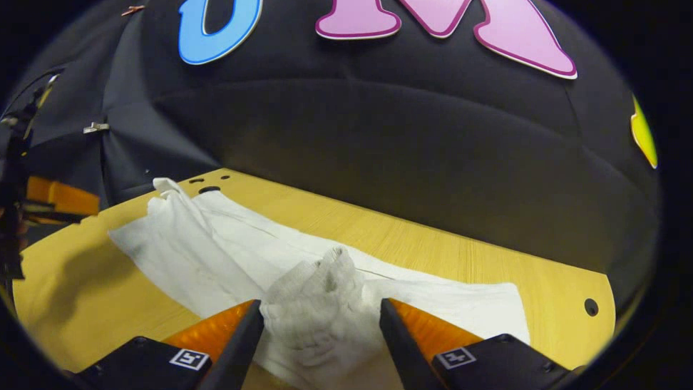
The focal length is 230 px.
The trousers @ column 229, row 249 or the point at column 243, row 86: which one is farther away from the camera?
[a] the point at column 243, row 86 [b] the trousers @ column 229, row 249
[a] the point at column 243, row 86
Range to the wooden table @ column 429, row 243?
[a] 35.2 cm [b] 98.6 cm [c] 58.9 cm
[a] 35.2 cm
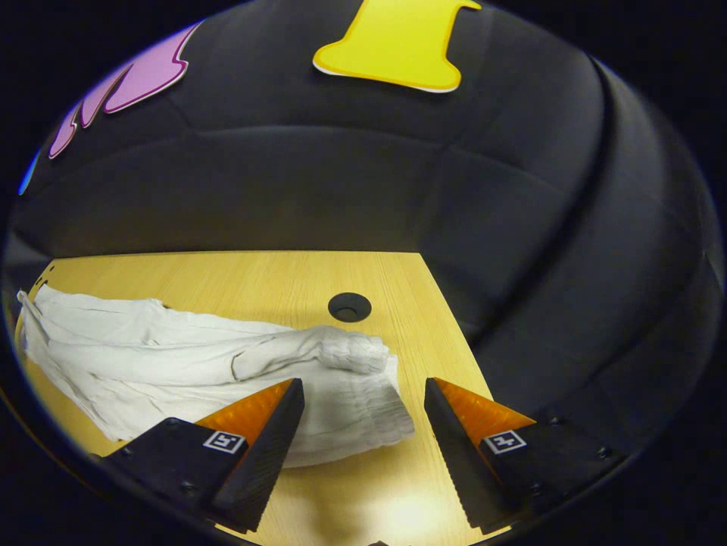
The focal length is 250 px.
The point at column 485, row 321 or the point at column 412, row 403: which one is farther away from the camera?
[a] the point at column 412, row 403 [b] the point at column 485, row 321
[b] the point at column 485, row 321
Range to the point at column 494, row 272?
[a] 40.0 cm [b] 62.6 cm [c] 25.5 cm
[a] 40.0 cm
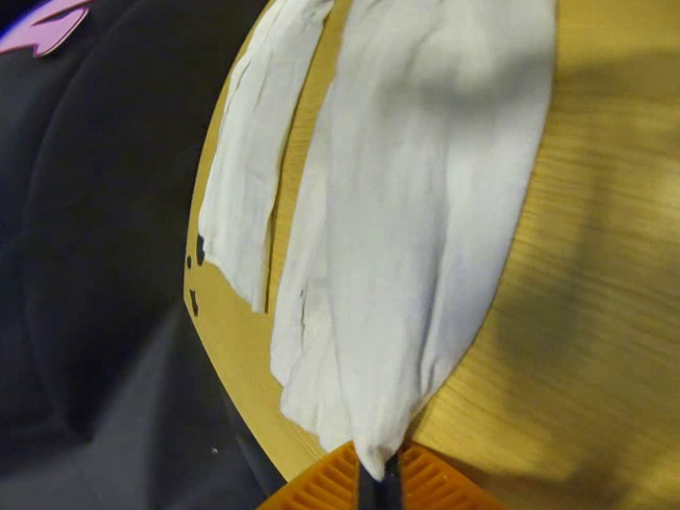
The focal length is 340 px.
The point at column 135, row 358 or the point at column 643, row 250: which one is farther away from the camera?
[a] the point at column 135, row 358 [b] the point at column 643, row 250
[a] the point at column 135, row 358
Range to the point at column 148, row 166?
[a] 27.3 cm [b] 46.5 cm
[b] 46.5 cm
